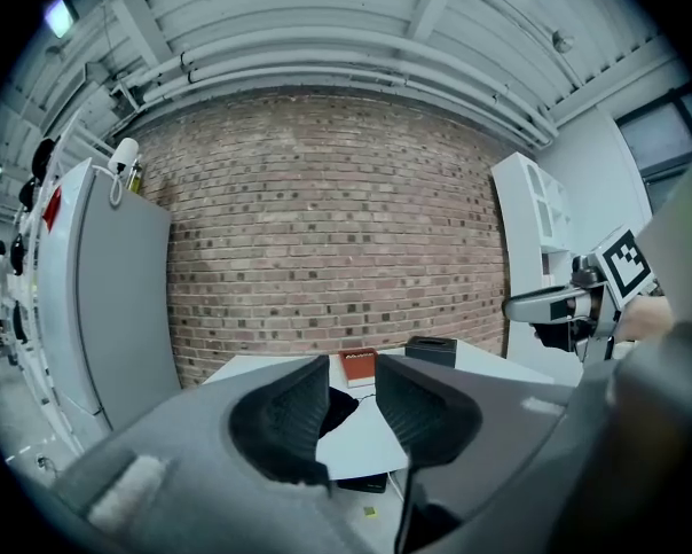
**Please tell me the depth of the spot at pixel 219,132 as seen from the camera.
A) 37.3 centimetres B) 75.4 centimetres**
B

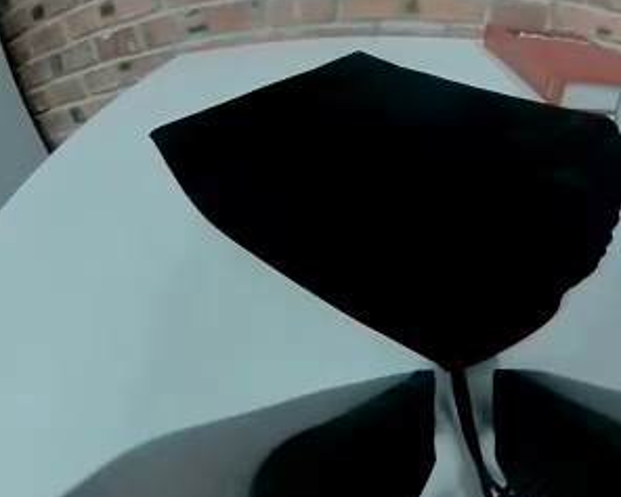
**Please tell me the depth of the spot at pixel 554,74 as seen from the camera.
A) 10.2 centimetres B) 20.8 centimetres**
B

